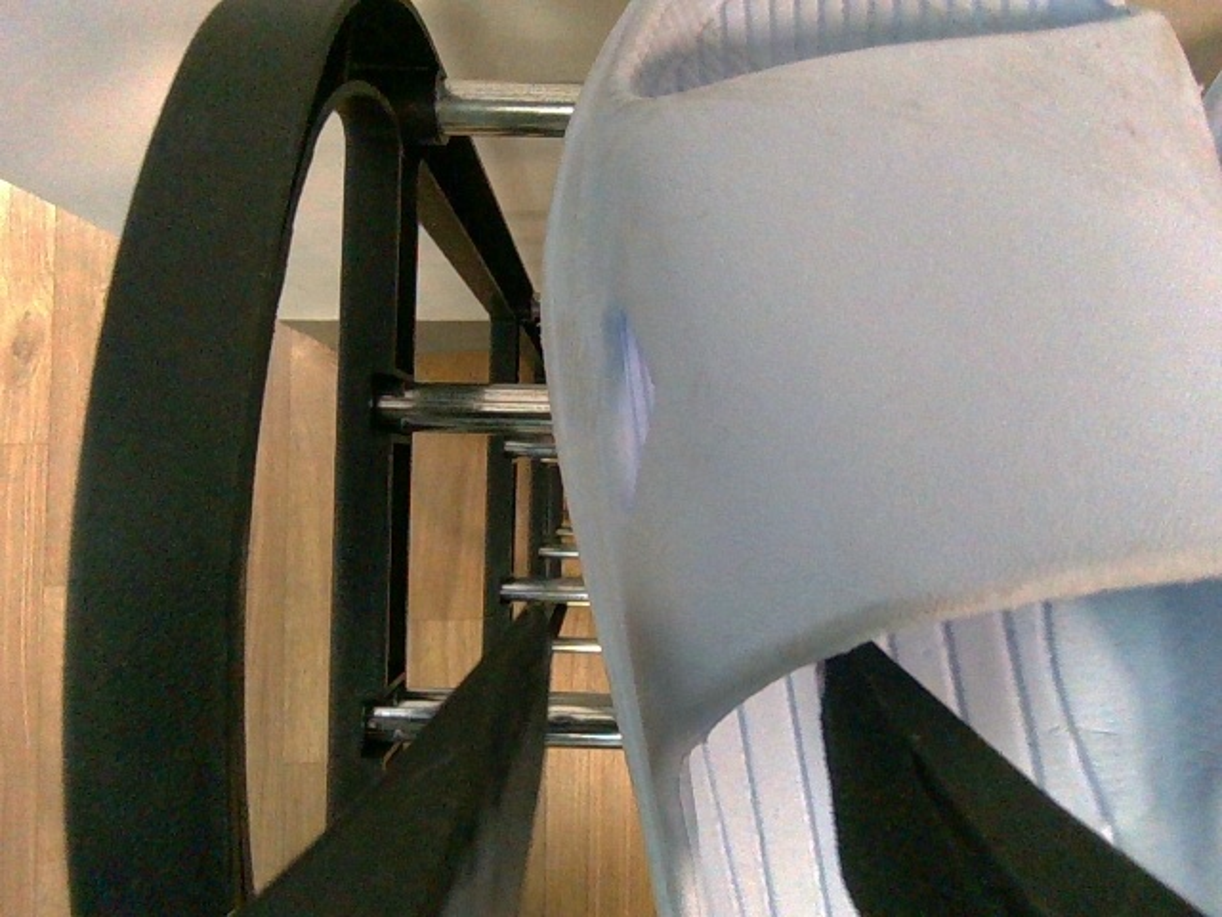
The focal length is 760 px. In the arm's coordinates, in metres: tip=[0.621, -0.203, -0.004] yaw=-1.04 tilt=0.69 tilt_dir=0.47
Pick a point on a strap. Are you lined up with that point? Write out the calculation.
Strap: pixel (881, 344)
Where the gripper would land if it went straight down: (676, 629)
Gap right in the image ≈ 0.019 m
Gap up in the image ≈ 0.033 m
Image right, in the arm's axes = (cos(yaw), sin(yaw)) = (cos(-1.04), sin(-1.04)) = (0.506, -0.862)
Image up, in the arm's axes = (-sin(yaw), cos(yaw)) = (0.862, 0.506)
Move = gap right × image right + gap up × image up = 0.019 × (0.506, -0.862) + 0.033 × (0.862, 0.506) = (0.038, 0.000) m
Goal = tip + move = (0.621, -0.203) + (0.038, 0.000) = (0.659, -0.203) m
Distance to move = √(0.038² + 0.000²) = 0.038 m
Lined up (within 0.02 m)? 0.038 ≥ 0.02, so no
